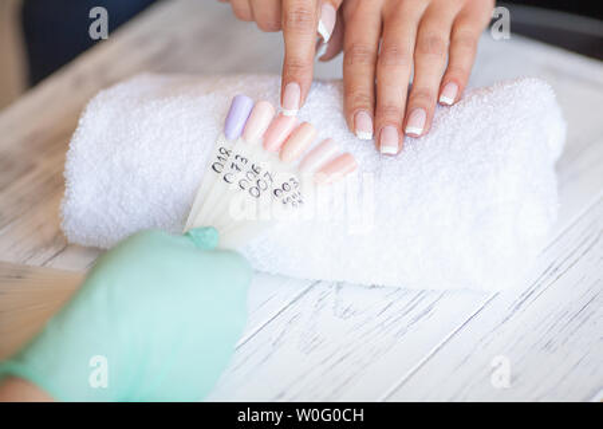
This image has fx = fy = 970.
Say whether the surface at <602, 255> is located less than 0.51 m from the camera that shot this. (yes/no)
No.

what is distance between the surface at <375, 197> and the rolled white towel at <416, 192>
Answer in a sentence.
A string stretched from the surface at <375, 197> to the rolled white towel at <416, 192> would measure 0.027 m.

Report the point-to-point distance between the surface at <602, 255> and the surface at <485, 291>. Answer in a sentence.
The real-world distance between the surface at <602, 255> and the surface at <485, 291> is approximately 0.096 m.

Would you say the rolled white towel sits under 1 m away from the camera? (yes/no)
Yes.

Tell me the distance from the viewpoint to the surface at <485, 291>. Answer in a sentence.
From where the picture was taken, the surface at <485, 291> is about 0.670 m away.

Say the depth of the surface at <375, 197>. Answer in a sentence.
In camera coordinates, the surface at <375, 197> has a depth of 0.646 m.

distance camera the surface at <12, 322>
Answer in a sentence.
The z-distance from the camera to the surface at <12, 322> is 0.643 m.

